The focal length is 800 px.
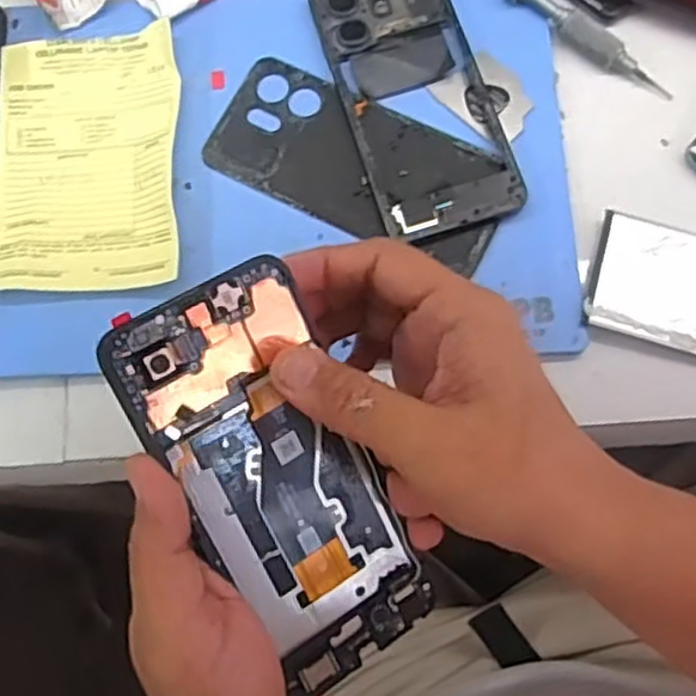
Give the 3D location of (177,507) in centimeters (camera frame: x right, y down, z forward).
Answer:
(-5.9, 5.5, 27.8)

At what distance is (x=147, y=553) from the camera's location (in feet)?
0.884

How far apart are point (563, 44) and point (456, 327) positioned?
245 mm

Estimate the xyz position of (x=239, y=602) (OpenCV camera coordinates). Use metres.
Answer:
(-0.038, 0.090, 0.287)

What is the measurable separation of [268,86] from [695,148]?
23.6cm

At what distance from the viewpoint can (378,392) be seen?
26.5 centimetres

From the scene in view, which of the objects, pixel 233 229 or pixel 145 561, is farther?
pixel 233 229

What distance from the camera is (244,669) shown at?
0.278 meters

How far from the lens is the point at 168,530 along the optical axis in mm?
272

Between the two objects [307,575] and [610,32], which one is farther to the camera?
[610,32]

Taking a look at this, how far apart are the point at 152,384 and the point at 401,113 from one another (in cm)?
23.6

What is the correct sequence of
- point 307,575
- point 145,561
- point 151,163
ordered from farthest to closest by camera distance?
point 151,163 > point 307,575 > point 145,561

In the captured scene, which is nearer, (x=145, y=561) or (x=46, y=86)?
(x=145, y=561)

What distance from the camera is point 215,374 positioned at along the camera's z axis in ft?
0.931

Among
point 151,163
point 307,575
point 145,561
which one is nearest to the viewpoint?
point 145,561

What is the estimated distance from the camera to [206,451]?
28.9cm

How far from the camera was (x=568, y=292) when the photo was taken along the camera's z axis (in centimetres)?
40.9

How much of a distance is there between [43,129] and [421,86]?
211mm

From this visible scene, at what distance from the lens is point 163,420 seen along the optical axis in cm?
27.7

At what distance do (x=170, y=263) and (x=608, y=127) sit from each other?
251 millimetres

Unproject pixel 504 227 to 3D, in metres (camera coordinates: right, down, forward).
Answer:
(0.083, -0.064, 0.417)

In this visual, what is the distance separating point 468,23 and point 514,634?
0.374 m

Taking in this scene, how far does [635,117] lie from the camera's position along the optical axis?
1.443 feet
